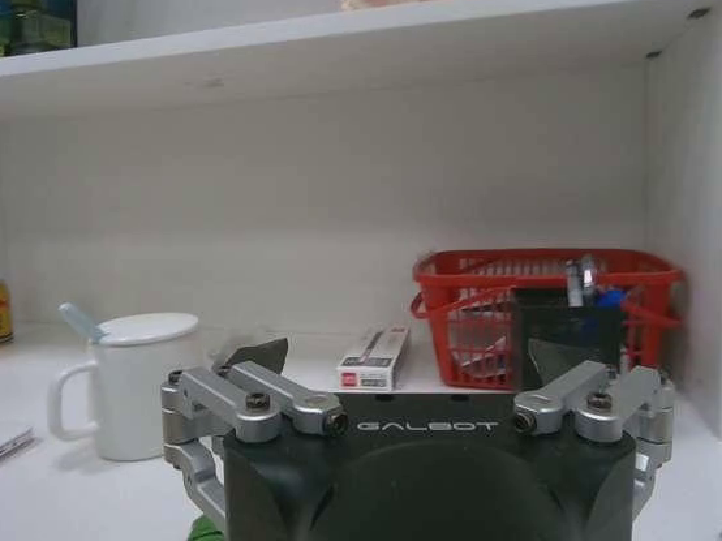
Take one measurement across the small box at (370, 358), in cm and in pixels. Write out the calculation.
Physical size ≈ 6.2 cm
Edges: (343, 358), (402, 358)
Apparent size = 402 - 343 = 59 px
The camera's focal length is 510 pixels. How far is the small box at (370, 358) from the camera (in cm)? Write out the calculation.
Distance from the camera = focal length × physical size / apparent size = 510 × 6.2 / 59 = 53.6 cm
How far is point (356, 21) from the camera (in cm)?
41.5
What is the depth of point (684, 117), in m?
0.45
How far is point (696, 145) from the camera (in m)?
0.42
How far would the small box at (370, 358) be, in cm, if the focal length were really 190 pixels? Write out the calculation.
Distance from the camera = focal length × physical size / apparent size = 190 × 6.2 / 59 = 20.0 cm
